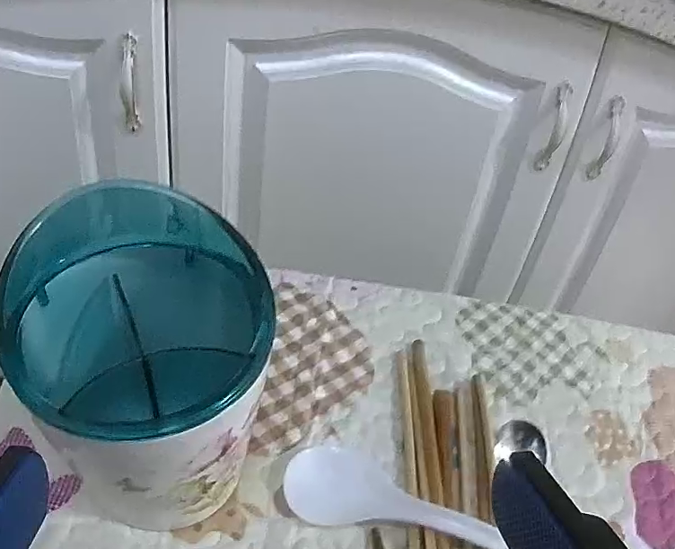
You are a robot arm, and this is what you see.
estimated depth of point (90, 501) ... 26.4 cm.
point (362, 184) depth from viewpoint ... 61.0 cm.
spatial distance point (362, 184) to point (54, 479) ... 44.5 cm.
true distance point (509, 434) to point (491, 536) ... 9.3 cm.
